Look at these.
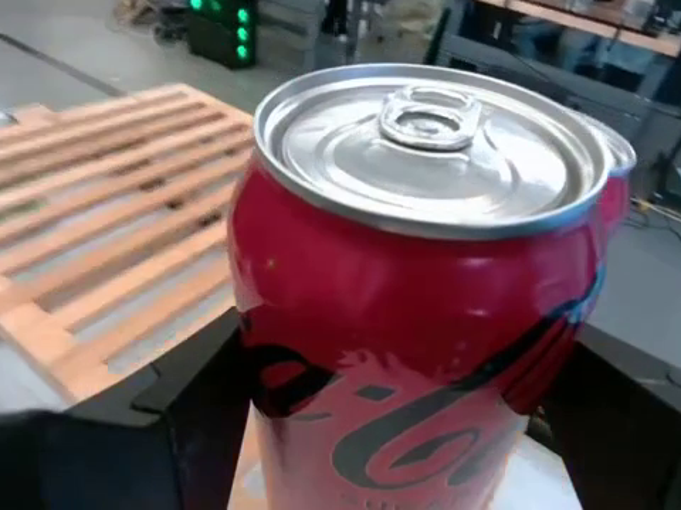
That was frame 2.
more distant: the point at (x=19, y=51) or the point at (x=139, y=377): the point at (x=19, y=51)
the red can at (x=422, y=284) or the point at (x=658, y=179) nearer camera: the red can at (x=422, y=284)
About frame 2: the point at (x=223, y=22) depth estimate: 3.18 m
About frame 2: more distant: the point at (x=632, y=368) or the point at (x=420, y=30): the point at (x=420, y=30)
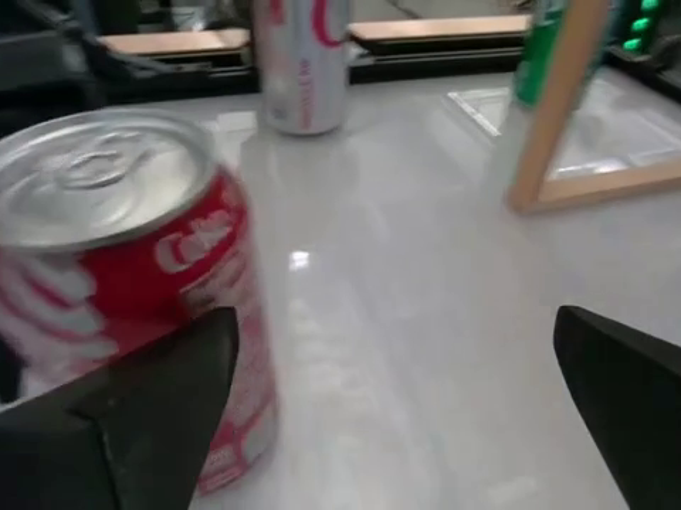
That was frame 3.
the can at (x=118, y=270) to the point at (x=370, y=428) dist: 0.13 m
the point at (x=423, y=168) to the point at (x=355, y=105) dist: 0.11 m
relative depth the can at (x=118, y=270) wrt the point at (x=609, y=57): -0.40 m
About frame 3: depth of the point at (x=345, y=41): 0.33 m
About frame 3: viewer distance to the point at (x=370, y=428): 0.19 m
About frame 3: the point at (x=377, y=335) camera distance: 0.23 m
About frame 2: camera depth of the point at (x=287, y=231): 0.07 m
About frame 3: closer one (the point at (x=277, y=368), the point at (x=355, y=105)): the point at (x=277, y=368)
